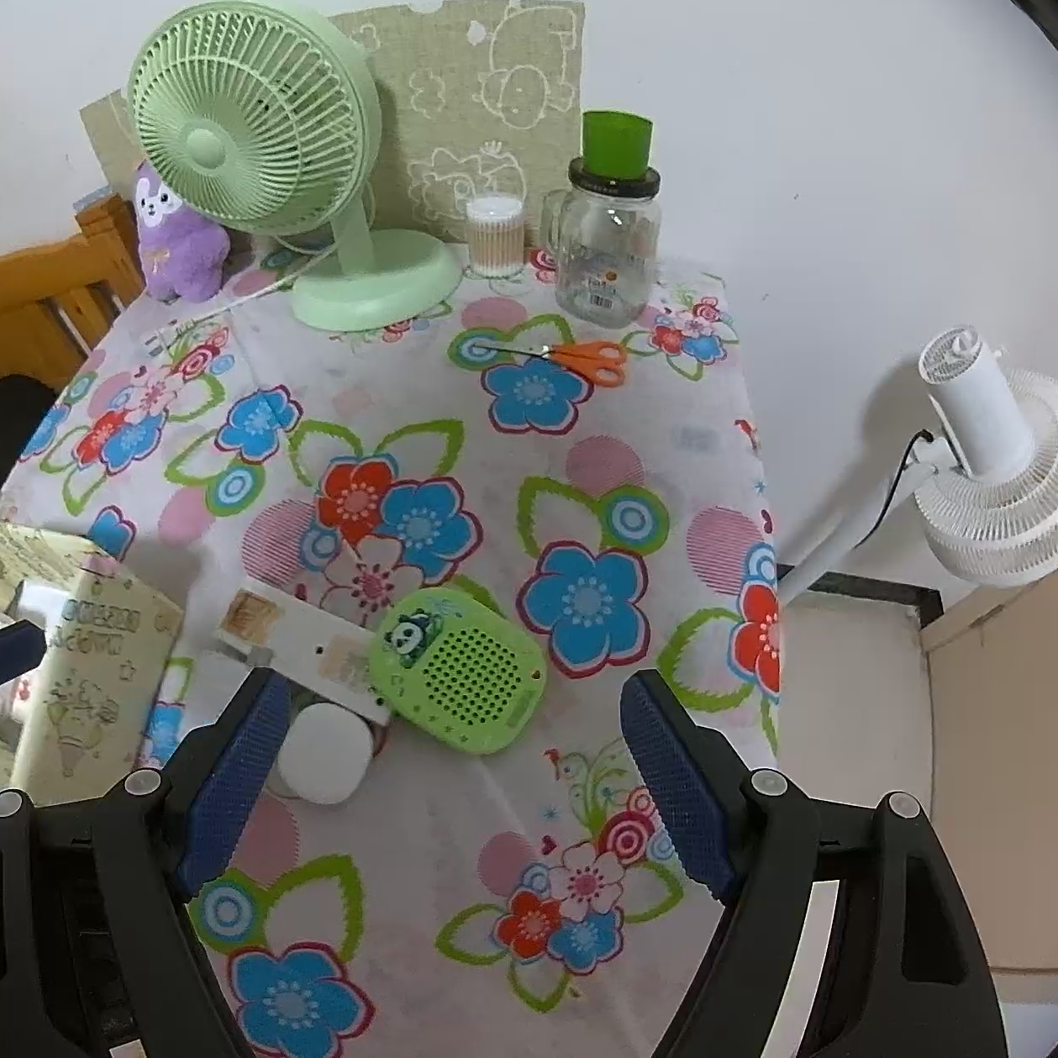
Horizontally in the photo, is the path from the open yellow patterned box at pixel (64, 622) to the green panda speaker at pixel (463, 672) to the right or to the left?
A. left
B. right
Answer:
B.
In the photo, is the rounded white case at pixel (324, 752) further right or further left than the open yellow patterned box at pixel (64, 622)?
A. right
B. left
Answer:
A.
To bring the long white box at pixel (307, 639) to the open yellow patterned box at pixel (64, 622), should the robot move it toward the left or the right side of the image?
A. left
B. right
Answer:
A.
Is the green panda speaker at pixel (463, 672) narrow enough to fit between gripper fingers that open to 8.7 in?
A. Yes
B. No
Answer:
A.
